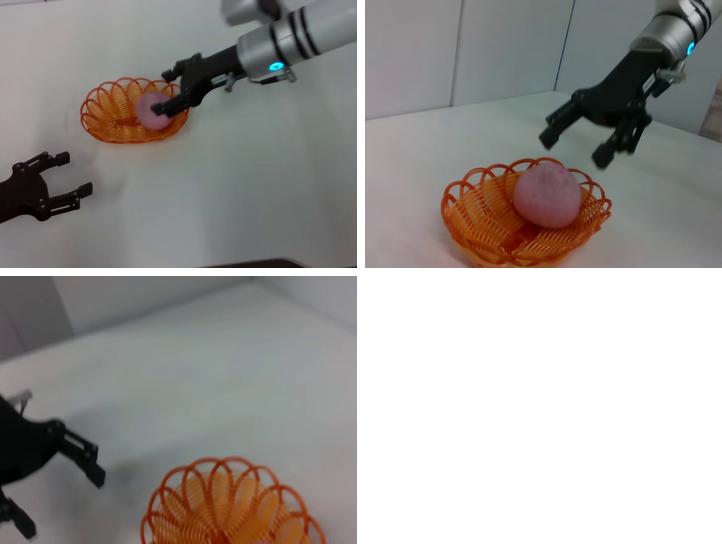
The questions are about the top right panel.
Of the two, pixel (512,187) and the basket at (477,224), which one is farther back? pixel (512,187)
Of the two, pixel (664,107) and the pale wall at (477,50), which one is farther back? pixel (664,107)
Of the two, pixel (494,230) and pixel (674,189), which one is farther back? pixel (674,189)
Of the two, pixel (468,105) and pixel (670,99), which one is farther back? pixel (670,99)
